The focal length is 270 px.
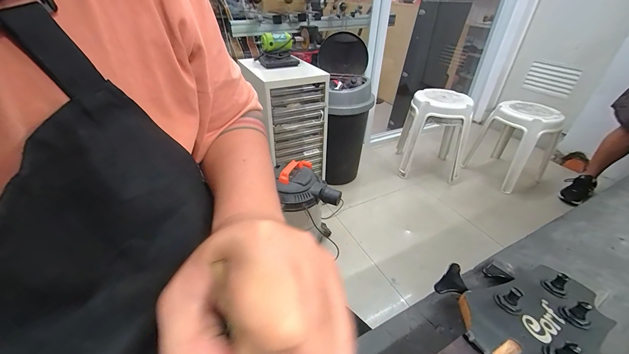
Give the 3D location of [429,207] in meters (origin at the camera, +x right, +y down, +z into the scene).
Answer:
(0.640, 0.168, 1.491)

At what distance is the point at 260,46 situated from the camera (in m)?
1.173

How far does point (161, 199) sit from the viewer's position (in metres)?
0.203

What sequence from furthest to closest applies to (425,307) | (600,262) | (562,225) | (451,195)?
(451,195), (562,225), (600,262), (425,307)

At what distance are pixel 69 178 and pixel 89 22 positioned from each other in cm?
9.7

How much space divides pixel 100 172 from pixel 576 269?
1.406 feet

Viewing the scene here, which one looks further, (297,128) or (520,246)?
(297,128)

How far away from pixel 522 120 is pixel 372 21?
103.5 centimetres

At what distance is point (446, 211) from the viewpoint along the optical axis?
4.757ft

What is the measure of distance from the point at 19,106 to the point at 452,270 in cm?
32.2

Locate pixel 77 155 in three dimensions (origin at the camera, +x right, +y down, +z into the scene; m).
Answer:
(-0.142, -0.013, 0.160)

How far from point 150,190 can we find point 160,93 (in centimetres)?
7.8

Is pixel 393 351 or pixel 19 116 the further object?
pixel 393 351

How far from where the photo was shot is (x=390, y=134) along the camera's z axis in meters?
2.049

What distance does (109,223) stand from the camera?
179mm

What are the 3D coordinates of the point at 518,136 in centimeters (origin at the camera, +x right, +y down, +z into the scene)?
(162.0, -31.8, 212.2)

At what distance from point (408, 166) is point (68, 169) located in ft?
5.770

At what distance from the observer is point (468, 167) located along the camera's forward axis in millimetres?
1815

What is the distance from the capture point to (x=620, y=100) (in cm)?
130.6

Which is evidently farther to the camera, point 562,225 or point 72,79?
point 562,225

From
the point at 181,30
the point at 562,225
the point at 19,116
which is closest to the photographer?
the point at 19,116

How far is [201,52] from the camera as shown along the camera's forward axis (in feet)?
0.736

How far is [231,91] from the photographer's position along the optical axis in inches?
12.44
